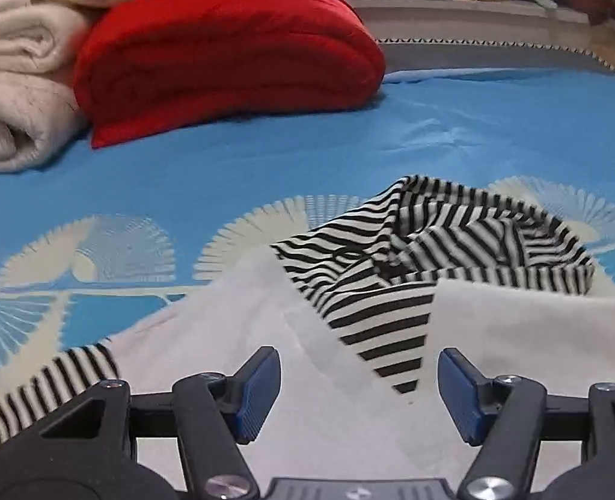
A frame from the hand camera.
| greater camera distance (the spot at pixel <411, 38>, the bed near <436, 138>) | The spot at pixel <411, 38> |
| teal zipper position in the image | Teal zipper not visible |
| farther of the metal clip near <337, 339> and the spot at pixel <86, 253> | Not in this picture |
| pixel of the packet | Not in the image |
